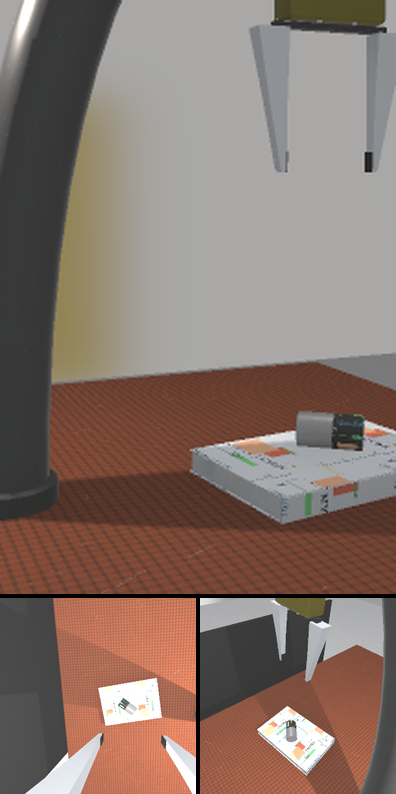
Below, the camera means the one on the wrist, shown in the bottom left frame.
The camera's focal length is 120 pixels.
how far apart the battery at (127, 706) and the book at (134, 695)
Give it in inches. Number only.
2.1

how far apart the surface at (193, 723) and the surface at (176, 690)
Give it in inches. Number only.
5.7

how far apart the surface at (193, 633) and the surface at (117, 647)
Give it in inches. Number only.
10.4

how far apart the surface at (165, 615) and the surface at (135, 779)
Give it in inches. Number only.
24.9

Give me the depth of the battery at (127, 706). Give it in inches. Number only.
14.9

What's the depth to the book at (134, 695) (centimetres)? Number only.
40.1

